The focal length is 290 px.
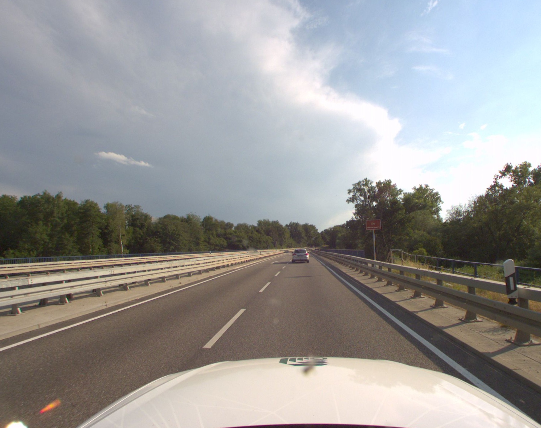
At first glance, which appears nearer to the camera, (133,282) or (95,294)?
(95,294)

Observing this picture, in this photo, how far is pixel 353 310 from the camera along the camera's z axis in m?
6.65

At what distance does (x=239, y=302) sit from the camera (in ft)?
26.8

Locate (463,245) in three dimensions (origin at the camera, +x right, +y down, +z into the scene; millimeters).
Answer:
(46518, 7216, 65443)

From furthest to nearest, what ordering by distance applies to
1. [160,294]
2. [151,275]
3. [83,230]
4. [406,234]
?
[83,230] > [406,234] > [151,275] > [160,294]

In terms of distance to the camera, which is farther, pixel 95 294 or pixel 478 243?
pixel 478 243

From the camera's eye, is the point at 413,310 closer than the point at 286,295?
Yes

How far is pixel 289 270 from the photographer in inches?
772

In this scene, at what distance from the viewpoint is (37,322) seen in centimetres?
621

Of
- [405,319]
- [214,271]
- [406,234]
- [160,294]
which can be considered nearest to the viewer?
[405,319]

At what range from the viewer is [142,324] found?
5.99 m

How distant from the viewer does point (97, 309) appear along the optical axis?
778 cm

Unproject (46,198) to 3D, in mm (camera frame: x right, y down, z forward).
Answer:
(-59448, -3656, 86294)

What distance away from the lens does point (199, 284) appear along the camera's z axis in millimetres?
12931

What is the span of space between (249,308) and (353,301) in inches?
117

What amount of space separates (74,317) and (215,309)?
306 cm

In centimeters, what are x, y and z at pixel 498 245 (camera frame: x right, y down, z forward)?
(5432, 720, 6386)

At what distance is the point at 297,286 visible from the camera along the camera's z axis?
11.2 metres

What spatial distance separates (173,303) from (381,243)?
5500cm

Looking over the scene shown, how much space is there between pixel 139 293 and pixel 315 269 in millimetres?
12428

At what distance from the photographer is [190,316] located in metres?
6.70

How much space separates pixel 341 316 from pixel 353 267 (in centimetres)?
1293

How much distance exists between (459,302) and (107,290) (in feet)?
36.8
